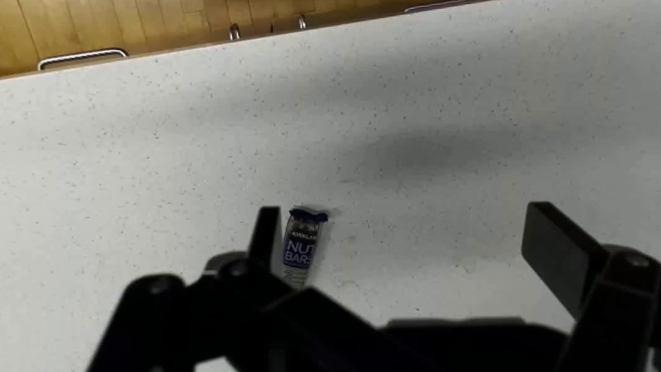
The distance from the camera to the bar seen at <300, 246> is 49.6 cm.
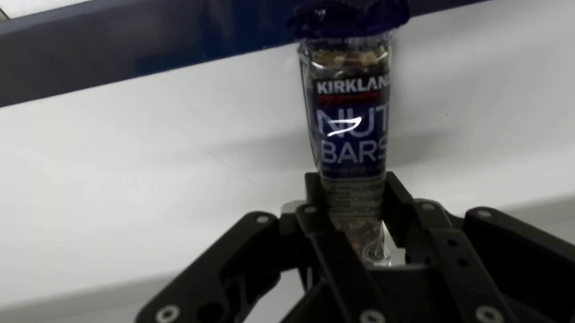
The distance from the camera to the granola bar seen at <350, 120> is 13.1 cm.
